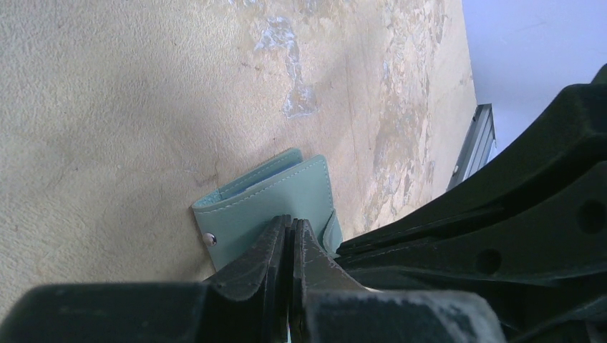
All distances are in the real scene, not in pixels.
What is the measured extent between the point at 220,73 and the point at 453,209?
0.117m

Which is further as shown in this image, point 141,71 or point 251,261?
point 141,71

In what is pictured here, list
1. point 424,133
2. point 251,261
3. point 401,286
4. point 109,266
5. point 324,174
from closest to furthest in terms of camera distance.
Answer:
point 251,261
point 109,266
point 401,286
point 324,174
point 424,133

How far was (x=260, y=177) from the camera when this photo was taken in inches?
6.43

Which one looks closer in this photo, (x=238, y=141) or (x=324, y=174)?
(x=238, y=141)

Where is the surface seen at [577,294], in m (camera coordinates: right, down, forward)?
(0.078, 0.035, 0.089)

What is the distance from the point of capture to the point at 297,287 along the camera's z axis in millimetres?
70

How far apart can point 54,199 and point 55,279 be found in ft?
0.088

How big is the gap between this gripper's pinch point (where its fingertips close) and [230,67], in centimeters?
8.1

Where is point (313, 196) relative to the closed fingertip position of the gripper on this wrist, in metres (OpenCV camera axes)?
(0.011, -0.012, 0.022)

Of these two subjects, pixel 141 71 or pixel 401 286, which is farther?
pixel 401 286

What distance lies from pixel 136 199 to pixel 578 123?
0.478 ft

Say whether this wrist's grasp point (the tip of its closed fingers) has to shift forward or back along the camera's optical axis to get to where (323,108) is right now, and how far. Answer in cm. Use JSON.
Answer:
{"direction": "forward", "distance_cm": 5.6}

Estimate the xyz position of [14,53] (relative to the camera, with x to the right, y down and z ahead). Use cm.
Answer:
(-8.8, -3.6, 9.2)

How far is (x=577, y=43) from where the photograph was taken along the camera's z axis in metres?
0.416

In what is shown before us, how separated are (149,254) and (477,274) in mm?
121

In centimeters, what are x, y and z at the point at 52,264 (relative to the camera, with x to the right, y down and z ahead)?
(-8.4, 3.0, 10.0)

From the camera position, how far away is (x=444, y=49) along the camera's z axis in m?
0.375

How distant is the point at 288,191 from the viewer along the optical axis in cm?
15.6

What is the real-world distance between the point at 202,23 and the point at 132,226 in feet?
0.301

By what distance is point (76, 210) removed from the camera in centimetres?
10.5

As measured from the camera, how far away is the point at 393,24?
0.891ft

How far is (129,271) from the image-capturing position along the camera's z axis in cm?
11.8

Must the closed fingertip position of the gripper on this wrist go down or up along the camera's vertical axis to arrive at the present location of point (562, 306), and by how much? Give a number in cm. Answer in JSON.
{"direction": "down", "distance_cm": 1.7}

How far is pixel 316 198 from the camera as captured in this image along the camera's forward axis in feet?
0.565

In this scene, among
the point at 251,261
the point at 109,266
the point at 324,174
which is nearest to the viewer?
the point at 251,261
